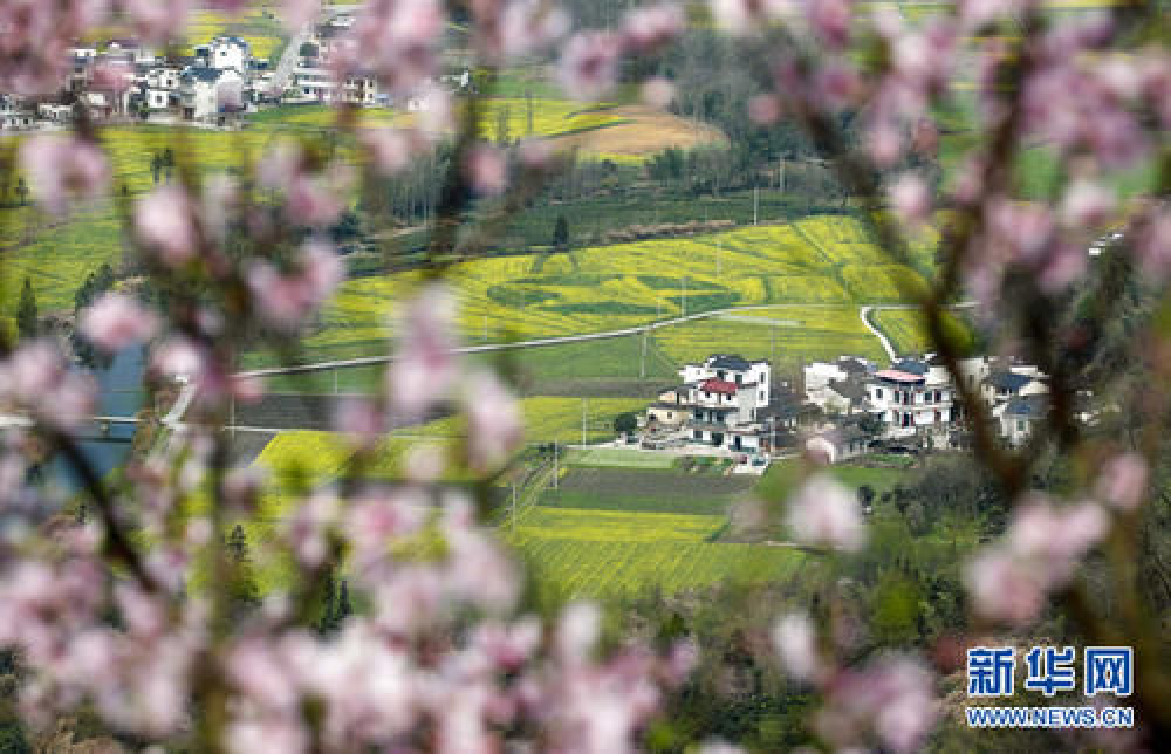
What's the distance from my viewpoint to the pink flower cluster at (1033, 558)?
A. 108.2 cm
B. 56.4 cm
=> A. 108.2 cm
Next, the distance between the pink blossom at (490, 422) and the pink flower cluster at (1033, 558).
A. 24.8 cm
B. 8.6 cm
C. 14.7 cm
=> A. 24.8 cm
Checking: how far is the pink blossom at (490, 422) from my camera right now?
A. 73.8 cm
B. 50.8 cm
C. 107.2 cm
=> C. 107.2 cm
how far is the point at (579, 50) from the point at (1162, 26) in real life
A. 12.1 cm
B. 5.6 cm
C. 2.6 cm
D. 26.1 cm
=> D. 26.1 cm
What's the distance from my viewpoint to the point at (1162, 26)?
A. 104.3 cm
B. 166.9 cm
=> A. 104.3 cm
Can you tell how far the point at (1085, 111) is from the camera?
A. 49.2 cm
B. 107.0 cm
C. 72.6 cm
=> B. 107.0 cm
